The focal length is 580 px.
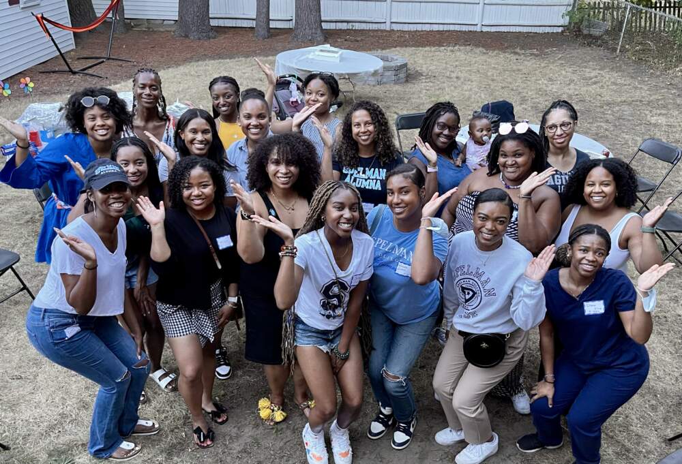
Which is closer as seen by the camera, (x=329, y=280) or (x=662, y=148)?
(x=329, y=280)

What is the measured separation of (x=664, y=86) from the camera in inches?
458

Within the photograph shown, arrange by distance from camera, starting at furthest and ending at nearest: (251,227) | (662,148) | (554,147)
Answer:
1. (662,148)
2. (554,147)
3. (251,227)

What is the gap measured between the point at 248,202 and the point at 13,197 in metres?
5.38

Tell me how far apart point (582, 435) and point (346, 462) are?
1.39 m

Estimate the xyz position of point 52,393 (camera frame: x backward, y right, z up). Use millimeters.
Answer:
(-4211, -2091, -1173)

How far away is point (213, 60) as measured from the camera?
46.8ft

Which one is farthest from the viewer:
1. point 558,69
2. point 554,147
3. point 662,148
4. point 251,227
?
point 558,69

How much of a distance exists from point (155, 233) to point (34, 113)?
5.96m

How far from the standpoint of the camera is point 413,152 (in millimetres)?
4738

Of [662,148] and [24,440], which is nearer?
[24,440]

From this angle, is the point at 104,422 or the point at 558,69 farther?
the point at 558,69

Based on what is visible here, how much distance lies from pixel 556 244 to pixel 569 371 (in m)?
0.82

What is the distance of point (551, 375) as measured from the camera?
11.4 ft

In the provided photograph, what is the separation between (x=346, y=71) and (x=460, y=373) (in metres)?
7.18

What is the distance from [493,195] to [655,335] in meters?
2.68

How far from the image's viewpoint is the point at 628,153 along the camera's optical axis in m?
8.55

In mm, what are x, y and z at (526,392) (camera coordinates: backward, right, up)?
(-4148, 1328, -1150)

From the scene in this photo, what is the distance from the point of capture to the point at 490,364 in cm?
332

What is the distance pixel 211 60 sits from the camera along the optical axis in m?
14.2

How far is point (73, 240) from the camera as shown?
284cm

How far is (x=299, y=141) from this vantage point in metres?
3.74

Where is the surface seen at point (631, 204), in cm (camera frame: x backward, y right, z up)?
(-362, 182, 17)
